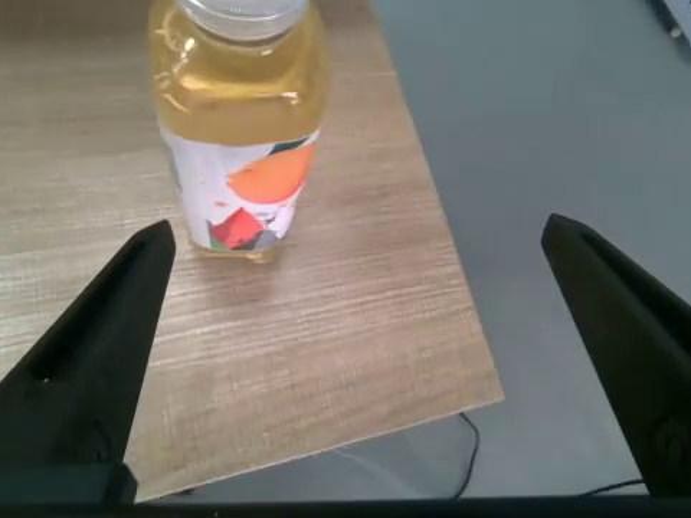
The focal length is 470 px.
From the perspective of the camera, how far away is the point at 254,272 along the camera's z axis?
254 mm

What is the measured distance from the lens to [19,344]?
210 mm

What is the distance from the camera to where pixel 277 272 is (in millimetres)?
258

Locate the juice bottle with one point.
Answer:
[238, 130]

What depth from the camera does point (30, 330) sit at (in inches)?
8.38
